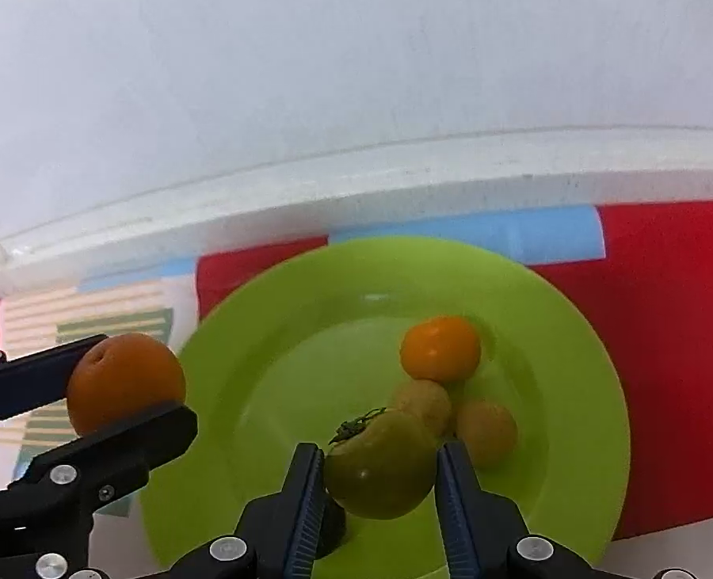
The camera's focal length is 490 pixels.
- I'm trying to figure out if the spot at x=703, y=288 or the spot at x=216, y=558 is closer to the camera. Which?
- The spot at x=216, y=558
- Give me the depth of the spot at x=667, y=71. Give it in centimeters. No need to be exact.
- 20 centimeters
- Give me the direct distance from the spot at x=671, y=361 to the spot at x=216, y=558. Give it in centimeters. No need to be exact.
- 22 centimeters
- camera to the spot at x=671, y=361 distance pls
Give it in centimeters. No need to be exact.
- 20 centimeters
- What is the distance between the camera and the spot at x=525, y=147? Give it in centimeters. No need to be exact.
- 25 centimeters
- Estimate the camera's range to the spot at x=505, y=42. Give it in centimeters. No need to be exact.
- 21 centimeters
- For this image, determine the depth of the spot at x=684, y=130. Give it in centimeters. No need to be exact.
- 23 centimeters
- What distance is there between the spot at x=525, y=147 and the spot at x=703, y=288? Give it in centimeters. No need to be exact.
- 13 centimeters
